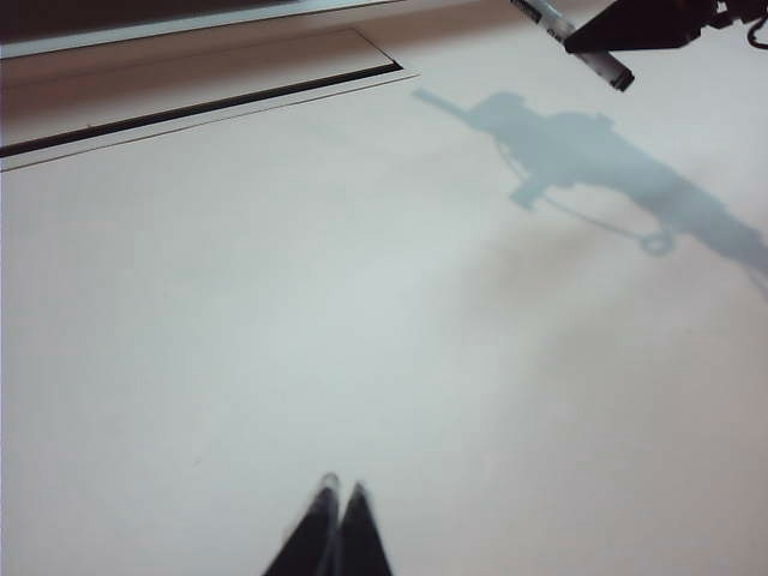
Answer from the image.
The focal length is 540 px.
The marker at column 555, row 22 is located 15.9 inches from the end effector's fingertips.
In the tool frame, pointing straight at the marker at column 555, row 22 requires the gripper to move up.
